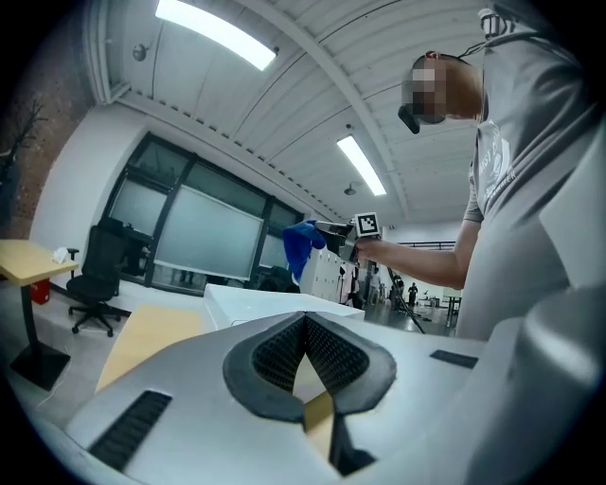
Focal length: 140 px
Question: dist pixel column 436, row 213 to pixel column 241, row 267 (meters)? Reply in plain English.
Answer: It's about 4.36 metres.

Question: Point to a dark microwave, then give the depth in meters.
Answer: No dark microwave in view, so I can't say.

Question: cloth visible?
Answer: yep

